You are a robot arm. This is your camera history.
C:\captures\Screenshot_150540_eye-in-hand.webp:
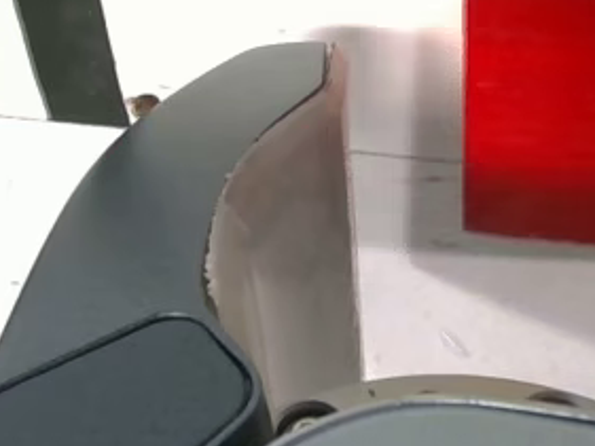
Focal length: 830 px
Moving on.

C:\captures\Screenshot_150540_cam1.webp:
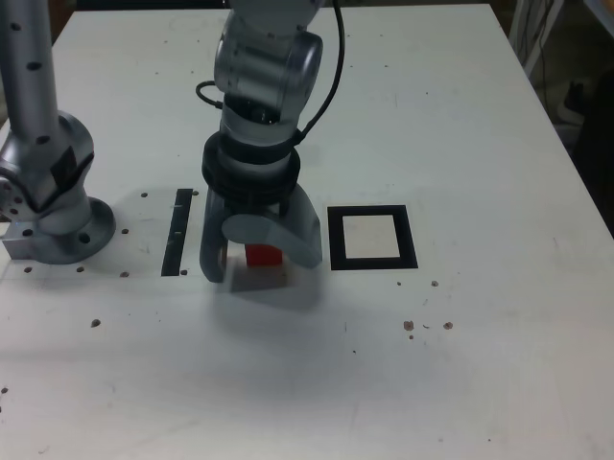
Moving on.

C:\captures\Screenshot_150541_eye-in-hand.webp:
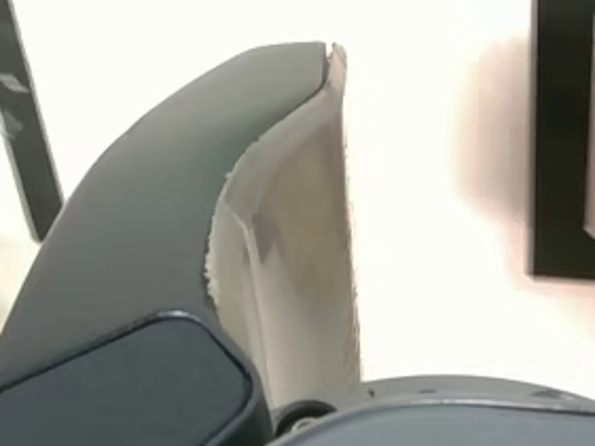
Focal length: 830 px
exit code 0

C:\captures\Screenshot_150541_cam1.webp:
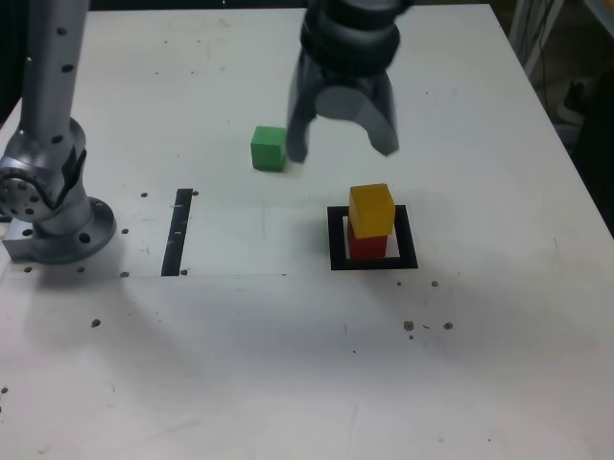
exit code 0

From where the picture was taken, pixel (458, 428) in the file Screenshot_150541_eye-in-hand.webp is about 0.062 m away.
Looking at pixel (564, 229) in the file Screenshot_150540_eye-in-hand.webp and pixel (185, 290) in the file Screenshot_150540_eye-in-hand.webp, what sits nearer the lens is pixel (185, 290) in the file Screenshot_150540_eye-in-hand.webp.
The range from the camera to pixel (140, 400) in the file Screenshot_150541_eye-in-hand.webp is 0.071 m.
